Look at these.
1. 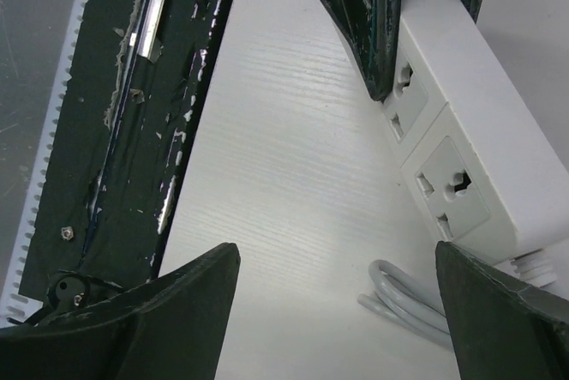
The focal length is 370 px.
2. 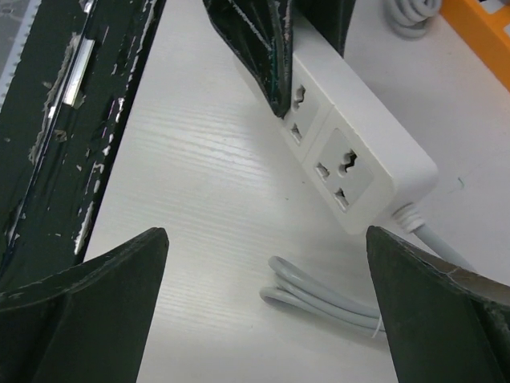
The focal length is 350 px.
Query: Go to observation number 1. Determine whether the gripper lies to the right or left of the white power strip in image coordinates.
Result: Left
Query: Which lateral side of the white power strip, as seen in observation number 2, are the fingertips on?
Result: Left
